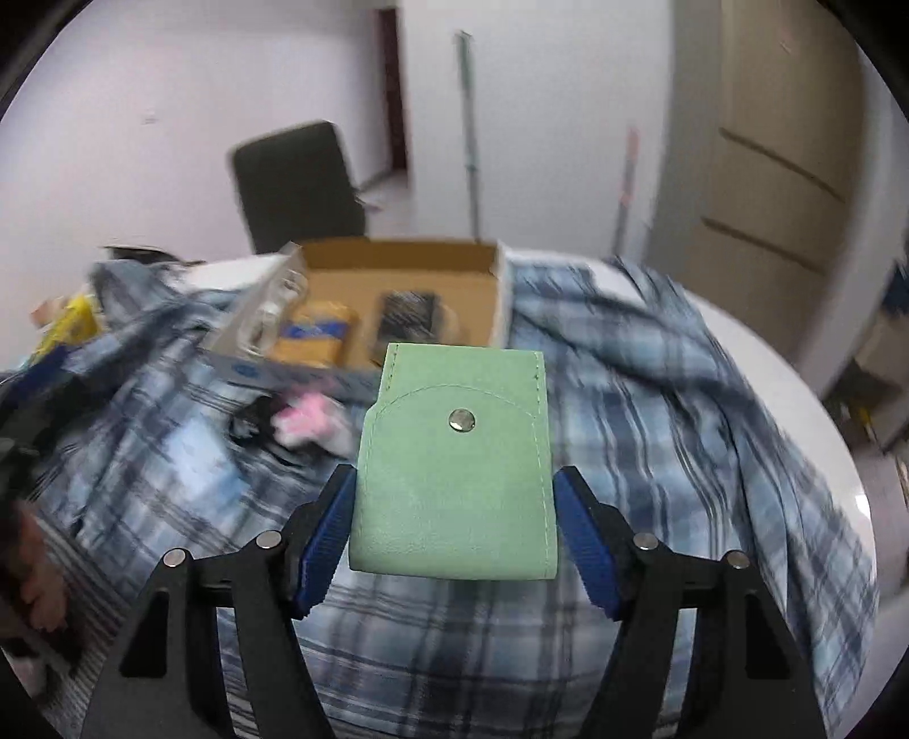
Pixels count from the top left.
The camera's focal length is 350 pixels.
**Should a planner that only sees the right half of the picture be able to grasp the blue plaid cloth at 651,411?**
yes

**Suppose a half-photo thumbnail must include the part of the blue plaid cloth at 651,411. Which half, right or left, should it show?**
right

